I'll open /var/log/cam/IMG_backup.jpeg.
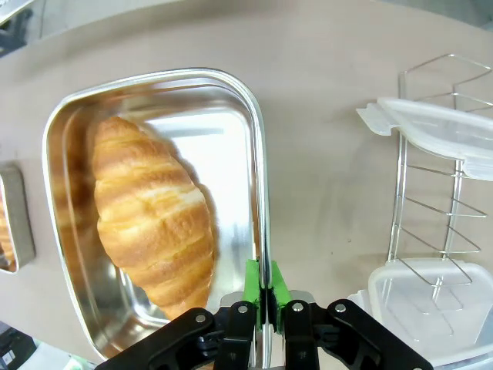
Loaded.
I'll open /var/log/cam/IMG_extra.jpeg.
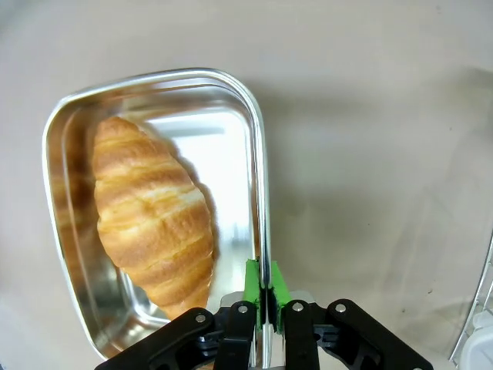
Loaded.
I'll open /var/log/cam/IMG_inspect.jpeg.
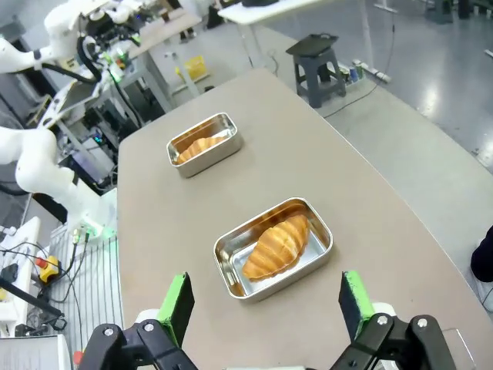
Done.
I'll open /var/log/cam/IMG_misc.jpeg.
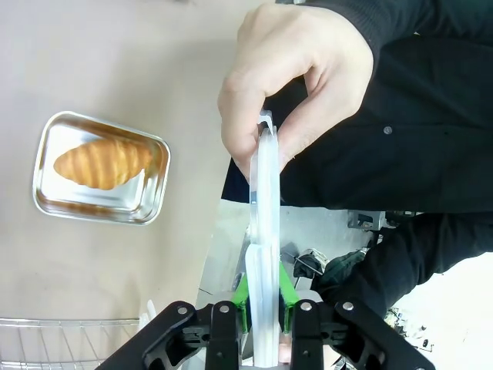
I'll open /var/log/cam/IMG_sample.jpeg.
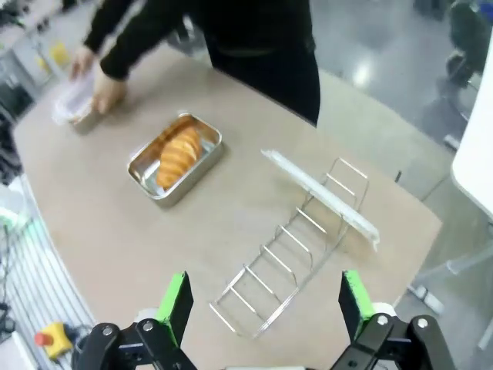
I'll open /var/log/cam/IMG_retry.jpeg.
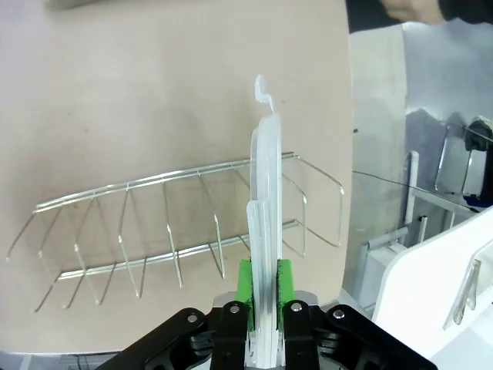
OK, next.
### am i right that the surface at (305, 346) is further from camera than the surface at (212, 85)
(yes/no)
no

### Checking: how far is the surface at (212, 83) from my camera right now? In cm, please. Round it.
27cm

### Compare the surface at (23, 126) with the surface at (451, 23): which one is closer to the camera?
the surface at (23, 126)

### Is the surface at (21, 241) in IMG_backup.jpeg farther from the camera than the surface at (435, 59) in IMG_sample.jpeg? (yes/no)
no

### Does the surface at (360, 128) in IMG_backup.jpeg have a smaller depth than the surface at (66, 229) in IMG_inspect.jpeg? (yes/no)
yes

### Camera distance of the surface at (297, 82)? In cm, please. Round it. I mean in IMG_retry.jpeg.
29cm

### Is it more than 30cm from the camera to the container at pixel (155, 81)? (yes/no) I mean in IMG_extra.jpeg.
no

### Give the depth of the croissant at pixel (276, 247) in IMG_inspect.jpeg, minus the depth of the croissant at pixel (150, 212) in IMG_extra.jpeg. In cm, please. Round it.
31cm

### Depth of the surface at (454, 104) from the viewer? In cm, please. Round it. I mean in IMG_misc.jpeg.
31cm

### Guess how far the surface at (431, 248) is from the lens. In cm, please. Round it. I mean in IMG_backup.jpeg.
31cm

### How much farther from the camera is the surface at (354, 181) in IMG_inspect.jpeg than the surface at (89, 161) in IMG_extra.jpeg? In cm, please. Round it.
35cm

